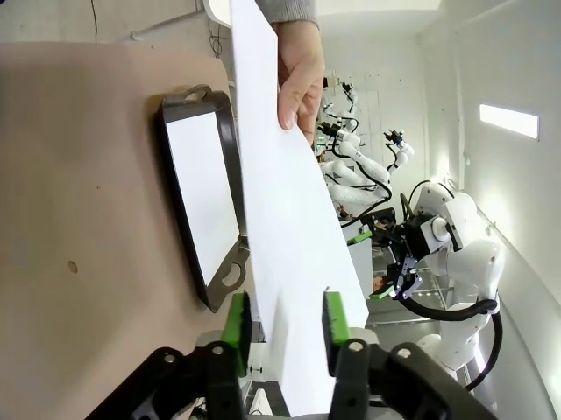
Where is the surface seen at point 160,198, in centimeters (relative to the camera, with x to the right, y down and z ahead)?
(-18.2, -2.5, 46.0)

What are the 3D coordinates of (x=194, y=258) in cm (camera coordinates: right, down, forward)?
(-14.4, 7.4, 51.3)

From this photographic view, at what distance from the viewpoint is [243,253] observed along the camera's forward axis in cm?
73.7

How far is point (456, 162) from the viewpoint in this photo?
369.3cm

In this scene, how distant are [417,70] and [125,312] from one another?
15.672 feet

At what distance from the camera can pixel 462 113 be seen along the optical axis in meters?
3.254

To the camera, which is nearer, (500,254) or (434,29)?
(500,254)

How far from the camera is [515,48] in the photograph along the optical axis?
1889 millimetres

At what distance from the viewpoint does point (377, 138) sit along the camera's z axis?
14.711ft

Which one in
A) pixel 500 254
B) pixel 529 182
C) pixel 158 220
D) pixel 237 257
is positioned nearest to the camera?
pixel 158 220

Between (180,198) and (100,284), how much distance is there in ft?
0.635

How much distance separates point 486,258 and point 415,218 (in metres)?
0.173

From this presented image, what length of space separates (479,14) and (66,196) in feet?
11.895

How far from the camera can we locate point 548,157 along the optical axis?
1.791 meters

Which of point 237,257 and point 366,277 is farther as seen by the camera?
point 366,277

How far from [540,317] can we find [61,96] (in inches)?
120.14

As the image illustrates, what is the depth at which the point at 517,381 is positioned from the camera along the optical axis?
2025 millimetres

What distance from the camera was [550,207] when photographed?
1835mm

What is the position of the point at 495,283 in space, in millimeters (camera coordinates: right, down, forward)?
(433, 140, 525)

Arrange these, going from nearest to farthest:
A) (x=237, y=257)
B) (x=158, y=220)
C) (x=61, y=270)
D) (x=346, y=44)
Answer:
1. (x=61, y=270)
2. (x=158, y=220)
3. (x=237, y=257)
4. (x=346, y=44)

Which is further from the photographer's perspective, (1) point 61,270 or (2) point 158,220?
(2) point 158,220

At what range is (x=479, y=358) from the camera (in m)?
2.726

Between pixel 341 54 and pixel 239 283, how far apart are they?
14.257 feet
